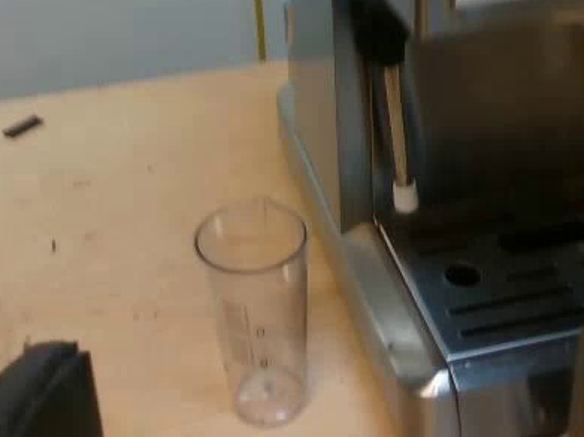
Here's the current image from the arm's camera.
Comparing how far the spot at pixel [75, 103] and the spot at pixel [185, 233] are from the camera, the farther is the spot at pixel [75, 103].
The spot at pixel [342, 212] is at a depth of 50 cm.
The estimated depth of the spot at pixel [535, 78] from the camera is 48 cm.
